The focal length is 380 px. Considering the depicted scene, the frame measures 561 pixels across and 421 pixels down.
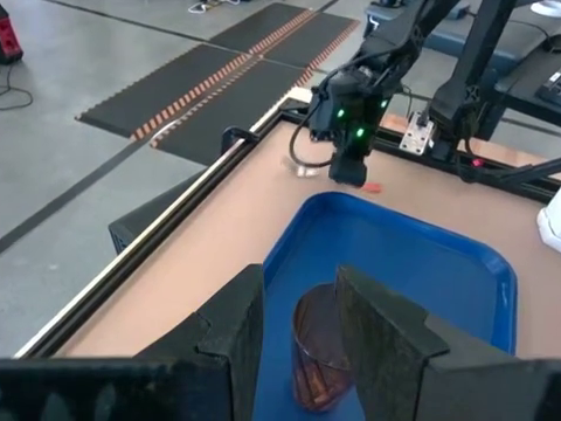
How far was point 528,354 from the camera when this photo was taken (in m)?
0.566

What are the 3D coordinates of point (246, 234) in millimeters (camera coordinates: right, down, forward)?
(-63, 43, 682)

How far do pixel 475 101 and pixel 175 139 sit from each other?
73.62 inches

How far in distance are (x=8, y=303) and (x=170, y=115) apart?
1490 mm

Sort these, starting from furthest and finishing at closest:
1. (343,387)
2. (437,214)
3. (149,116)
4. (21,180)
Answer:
(149,116)
(21,180)
(437,214)
(343,387)

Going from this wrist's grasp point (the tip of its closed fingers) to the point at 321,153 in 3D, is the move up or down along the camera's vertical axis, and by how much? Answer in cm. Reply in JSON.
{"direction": "up", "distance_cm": 15.3}

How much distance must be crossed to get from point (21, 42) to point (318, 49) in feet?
8.424

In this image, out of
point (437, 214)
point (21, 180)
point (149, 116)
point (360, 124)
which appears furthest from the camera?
point (149, 116)

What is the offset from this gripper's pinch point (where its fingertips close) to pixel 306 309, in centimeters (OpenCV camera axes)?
(2.0, 8.0, 27.6)

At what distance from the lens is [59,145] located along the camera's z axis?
2143 millimetres

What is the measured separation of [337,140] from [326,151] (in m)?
0.262

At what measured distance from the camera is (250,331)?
0.077 metres

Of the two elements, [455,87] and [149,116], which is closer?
[455,87]

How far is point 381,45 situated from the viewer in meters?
0.552

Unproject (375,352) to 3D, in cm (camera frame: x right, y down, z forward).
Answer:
(1.9, 2.9, 7.7)

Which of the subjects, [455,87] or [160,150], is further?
[160,150]

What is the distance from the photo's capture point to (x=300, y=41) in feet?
11.849

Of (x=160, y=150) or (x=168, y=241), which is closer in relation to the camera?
(x=168, y=241)

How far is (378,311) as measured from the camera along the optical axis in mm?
75

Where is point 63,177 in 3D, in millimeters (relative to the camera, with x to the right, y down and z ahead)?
(-1150, -177, 1955)

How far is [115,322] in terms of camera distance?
522mm

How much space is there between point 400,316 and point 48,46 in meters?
3.868

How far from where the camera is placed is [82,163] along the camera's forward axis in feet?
6.715

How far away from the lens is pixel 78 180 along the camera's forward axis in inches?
76.48

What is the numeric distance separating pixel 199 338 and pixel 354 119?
596 millimetres

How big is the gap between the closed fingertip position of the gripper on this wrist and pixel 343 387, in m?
0.318

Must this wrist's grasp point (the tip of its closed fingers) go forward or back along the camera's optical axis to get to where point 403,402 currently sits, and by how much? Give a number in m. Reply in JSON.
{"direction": "back", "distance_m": 0.044}
